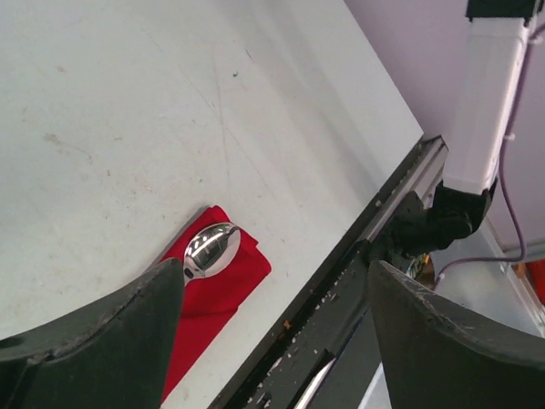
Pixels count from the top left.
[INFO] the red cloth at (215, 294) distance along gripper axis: 100 mm
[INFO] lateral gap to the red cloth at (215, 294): left by 57 mm
